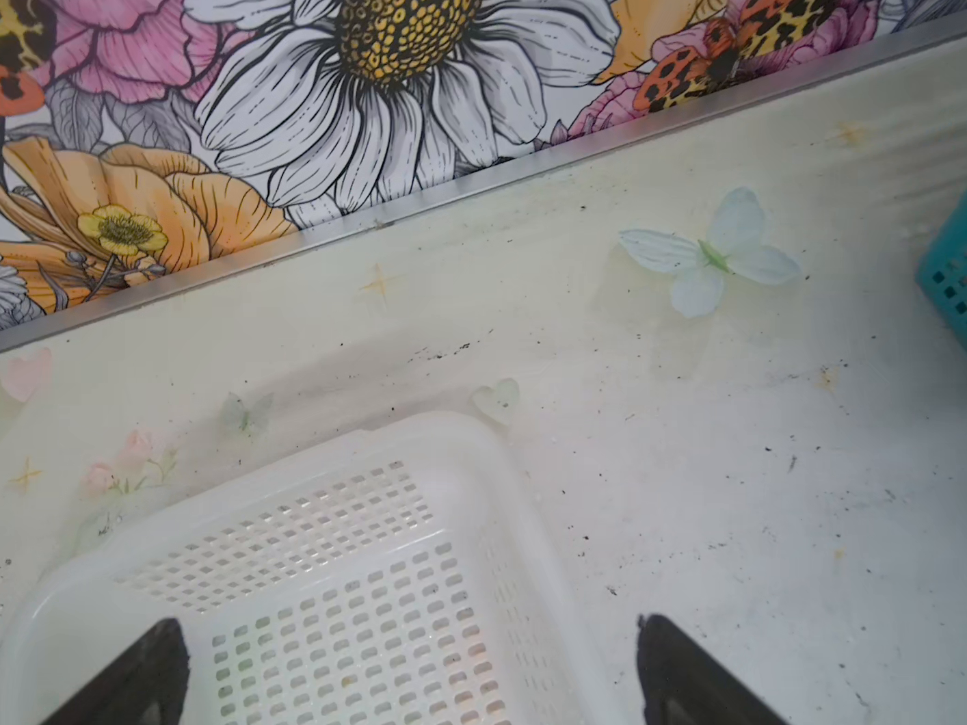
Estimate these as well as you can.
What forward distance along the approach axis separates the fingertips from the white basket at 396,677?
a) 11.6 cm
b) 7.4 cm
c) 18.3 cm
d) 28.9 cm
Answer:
a
